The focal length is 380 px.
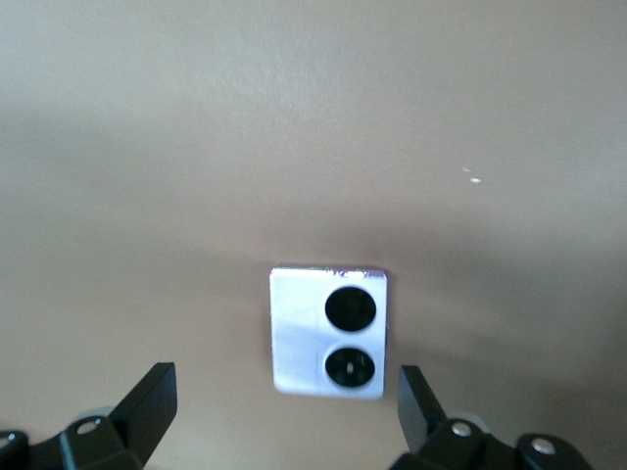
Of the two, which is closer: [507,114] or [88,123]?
[507,114]

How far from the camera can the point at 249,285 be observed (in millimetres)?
260

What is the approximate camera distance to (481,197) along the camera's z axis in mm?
226

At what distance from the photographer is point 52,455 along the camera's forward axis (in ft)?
0.33

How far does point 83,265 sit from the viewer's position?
0.905 ft

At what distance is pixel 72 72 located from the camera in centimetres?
24.9

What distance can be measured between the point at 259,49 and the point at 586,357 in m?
0.28

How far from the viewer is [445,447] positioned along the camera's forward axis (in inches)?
3.85

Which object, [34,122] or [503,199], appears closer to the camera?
[503,199]

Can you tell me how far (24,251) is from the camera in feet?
0.92

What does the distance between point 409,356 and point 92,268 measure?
9.24 inches

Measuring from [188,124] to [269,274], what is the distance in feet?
0.36

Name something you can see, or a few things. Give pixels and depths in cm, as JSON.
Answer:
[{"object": "lavender phone", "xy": [328, 333], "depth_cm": 24.2}]

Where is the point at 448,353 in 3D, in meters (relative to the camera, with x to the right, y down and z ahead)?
(0.087, 0.077, 0.248)

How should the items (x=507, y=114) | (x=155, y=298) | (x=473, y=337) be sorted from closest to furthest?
(x=507, y=114)
(x=473, y=337)
(x=155, y=298)

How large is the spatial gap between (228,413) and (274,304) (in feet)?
0.35

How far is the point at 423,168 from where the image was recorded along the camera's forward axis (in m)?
0.23

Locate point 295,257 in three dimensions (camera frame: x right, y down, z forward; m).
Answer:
(-0.014, 0.013, 0.252)
